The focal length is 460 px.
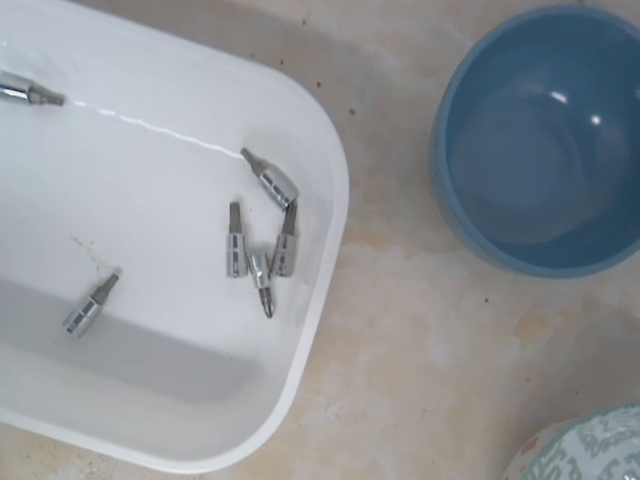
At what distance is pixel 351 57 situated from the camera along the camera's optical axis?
281 mm

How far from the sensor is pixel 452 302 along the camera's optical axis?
269mm

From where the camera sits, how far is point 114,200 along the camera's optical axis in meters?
0.251

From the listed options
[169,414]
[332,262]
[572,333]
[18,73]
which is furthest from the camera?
[572,333]

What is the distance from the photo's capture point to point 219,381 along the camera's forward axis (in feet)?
0.798

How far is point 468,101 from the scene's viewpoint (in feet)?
0.893

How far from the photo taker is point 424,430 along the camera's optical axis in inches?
10.12

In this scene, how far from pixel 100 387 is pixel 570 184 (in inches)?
10.79

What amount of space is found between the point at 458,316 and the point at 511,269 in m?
0.044

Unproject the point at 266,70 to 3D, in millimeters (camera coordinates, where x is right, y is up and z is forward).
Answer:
(-24, 63, 204)

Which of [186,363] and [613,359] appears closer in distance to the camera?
[186,363]

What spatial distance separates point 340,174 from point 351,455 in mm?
145

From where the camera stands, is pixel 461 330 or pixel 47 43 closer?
pixel 47 43

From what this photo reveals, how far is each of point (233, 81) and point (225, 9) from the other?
86 mm

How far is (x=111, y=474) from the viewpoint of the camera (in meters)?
0.231

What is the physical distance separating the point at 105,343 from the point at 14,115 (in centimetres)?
12.8

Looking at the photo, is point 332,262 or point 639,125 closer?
point 332,262

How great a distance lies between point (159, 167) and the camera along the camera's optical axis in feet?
0.843

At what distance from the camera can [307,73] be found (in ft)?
0.909

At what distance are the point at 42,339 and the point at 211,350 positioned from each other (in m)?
0.094

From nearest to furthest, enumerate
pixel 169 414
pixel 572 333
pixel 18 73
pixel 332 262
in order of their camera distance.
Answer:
pixel 332 262, pixel 169 414, pixel 18 73, pixel 572 333

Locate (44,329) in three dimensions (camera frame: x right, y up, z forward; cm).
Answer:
(-15.3, -4.6, 23.4)

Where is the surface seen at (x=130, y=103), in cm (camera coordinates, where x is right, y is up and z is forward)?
(-10.1, 6.5, 24.8)
